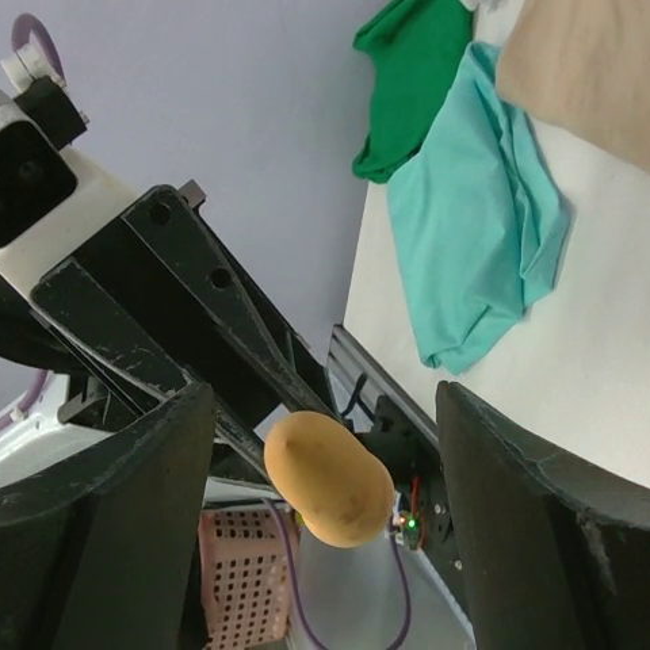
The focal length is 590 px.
Operator: For the shortest reach from an image edge to the tan cloth near x=631, y=71, should the arm enter from the right or left edge?
Robot: right
Operator: Would the horizontal pixel coordinate of the centre be larger than that of the tan cloth near x=631, y=71?
Robot: no
